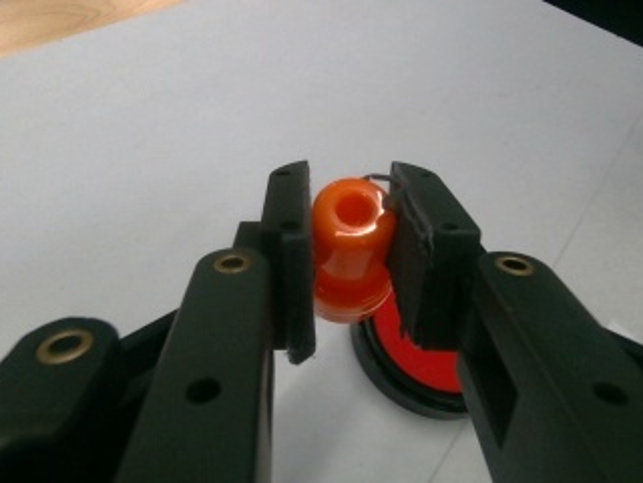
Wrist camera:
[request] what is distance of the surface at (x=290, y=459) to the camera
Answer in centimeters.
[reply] 14.3
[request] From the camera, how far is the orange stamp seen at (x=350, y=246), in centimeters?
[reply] 9.9
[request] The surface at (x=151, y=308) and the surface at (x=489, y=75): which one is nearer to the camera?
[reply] surface at (x=151, y=308)
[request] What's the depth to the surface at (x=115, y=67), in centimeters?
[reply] 24.7
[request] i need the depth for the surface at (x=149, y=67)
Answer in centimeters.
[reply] 25.3
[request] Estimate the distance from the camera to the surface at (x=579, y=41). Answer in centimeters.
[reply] 38.4
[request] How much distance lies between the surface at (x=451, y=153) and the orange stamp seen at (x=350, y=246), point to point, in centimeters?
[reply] 17.9
